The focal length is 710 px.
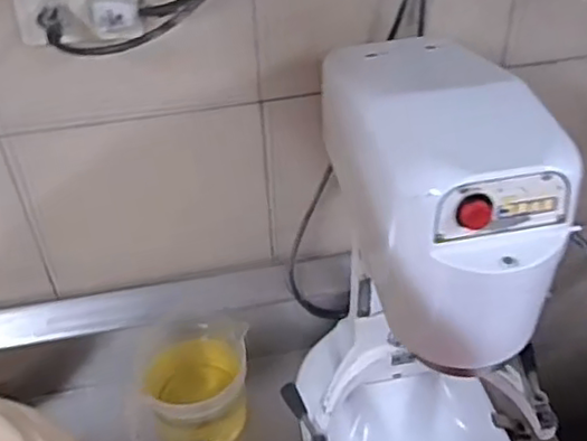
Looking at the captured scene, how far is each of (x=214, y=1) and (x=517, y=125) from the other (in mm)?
348

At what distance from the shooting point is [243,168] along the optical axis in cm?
89.3

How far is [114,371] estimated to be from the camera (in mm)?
1022

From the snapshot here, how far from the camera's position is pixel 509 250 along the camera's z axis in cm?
51.2

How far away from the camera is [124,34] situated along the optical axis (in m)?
0.704

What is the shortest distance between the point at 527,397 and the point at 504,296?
30.3cm

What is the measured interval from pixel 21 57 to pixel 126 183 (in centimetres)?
21.5

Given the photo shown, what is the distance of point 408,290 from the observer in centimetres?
58.3

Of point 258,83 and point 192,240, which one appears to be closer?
point 258,83

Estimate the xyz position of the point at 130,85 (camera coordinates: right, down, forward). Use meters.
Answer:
(-0.182, -0.151, 0.784)

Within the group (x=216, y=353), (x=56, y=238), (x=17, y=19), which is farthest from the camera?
(x=216, y=353)

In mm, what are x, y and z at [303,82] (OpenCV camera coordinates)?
(11, -159, 810)

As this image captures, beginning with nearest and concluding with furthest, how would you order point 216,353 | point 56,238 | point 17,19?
point 17,19, point 56,238, point 216,353

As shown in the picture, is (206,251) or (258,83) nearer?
(258,83)

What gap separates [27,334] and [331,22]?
0.557 meters

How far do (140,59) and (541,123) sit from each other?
16.93 inches

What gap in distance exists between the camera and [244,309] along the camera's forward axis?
39.83 inches

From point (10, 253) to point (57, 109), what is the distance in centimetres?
20.9

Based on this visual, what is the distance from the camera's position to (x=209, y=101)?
816mm

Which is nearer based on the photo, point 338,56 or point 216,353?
point 338,56

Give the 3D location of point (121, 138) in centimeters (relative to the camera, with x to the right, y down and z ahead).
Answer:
(-20.6, -9.9, 84.3)

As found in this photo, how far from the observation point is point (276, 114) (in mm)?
838

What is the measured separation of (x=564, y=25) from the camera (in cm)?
81.8
